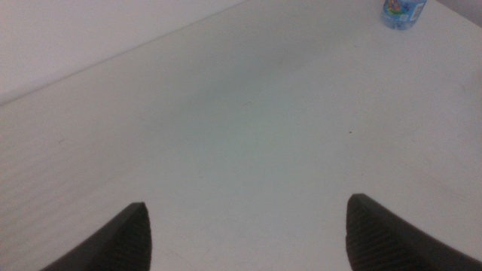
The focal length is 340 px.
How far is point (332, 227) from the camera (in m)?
0.416
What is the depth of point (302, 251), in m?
0.400
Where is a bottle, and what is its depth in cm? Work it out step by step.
Position in the image: (402, 10)
Endpoints: (381, 15), (419, 15)
Apparent size = 419 - 381 = 38 px
True size ~ 6.4 cm
Depth = focal length * true size / apparent size = 340 * 6.4 / 38 = 57.3 cm
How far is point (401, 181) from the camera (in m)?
0.451
